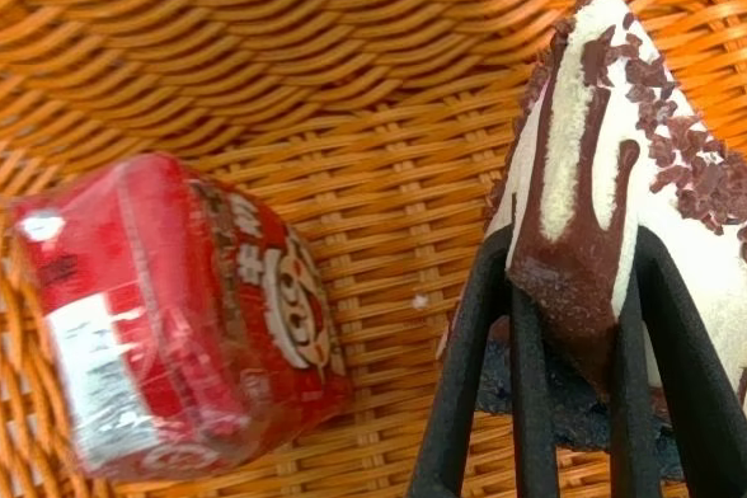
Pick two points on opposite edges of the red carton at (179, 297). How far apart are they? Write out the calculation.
Actual span: about 5.1 cm
Edges: (141, 157), (225, 466)
Apparent span = sqrt((225 - 141)^2 + (466 - 157)^2) = 320 px
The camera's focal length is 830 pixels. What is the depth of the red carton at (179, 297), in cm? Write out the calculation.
Distance = focal length * actual span / apparent span = 830 * 5.1 / 320 = 13.2 cm
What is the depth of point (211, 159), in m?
0.23
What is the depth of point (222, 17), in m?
0.18
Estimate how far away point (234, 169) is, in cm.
22.4
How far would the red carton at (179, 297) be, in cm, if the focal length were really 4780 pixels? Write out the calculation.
Distance = focal length * actual span / apparent span = 4780 * 5.1 / 320 = 76.2 cm
